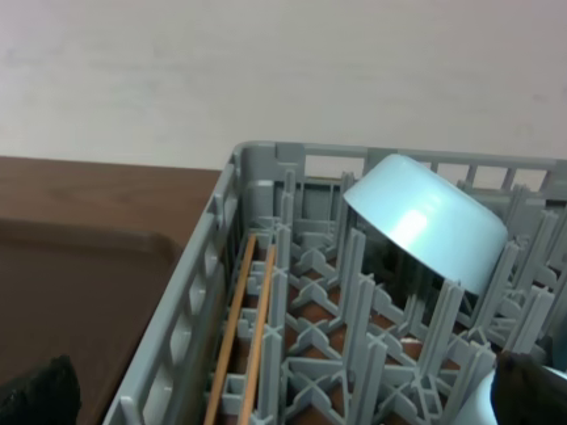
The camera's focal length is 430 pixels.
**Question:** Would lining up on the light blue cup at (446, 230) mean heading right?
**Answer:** yep

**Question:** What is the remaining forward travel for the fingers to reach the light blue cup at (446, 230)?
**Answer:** It's 16.4 centimetres.

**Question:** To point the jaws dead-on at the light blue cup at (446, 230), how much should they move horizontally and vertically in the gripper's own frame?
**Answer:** It's 10.2 centimetres to the right and 3.4 centimetres down in the gripper's frame.

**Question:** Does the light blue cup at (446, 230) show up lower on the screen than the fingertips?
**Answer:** Nope.

